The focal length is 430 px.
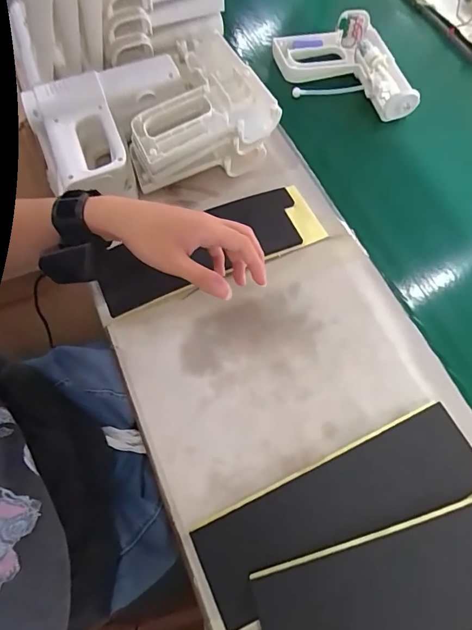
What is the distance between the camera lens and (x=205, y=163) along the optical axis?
0.594 m

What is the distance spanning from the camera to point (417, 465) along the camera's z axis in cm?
44.0

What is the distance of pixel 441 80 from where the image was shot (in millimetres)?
876

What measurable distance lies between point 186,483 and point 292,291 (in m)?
0.256

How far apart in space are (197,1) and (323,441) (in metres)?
0.616

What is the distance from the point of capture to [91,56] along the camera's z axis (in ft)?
1.980

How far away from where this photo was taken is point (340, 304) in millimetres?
524

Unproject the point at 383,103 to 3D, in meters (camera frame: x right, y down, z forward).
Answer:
(0.234, -0.338, 0.680)

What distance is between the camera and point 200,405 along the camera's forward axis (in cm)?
47.3

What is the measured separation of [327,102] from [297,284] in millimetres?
364

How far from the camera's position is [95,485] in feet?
1.688

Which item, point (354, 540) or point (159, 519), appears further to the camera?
point (159, 519)

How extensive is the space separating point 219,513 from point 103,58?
2.020ft

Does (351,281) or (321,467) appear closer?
(321,467)

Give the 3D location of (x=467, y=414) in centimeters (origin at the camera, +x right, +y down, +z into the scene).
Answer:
(25.5, 11.0, 46.9)

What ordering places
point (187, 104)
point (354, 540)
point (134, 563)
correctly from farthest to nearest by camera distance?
point (187, 104) > point (134, 563) > point (354, 540)

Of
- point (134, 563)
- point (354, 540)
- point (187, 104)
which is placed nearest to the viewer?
point (354, 540)

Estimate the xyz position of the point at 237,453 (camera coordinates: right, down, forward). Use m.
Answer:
(0.002, 0.147, 0.454)

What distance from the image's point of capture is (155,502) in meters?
0.524

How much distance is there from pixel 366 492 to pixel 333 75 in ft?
2.127

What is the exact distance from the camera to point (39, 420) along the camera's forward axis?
0.516 m

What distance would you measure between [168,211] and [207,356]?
0.602 ft

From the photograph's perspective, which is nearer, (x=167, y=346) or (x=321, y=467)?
(x=321, y=467)
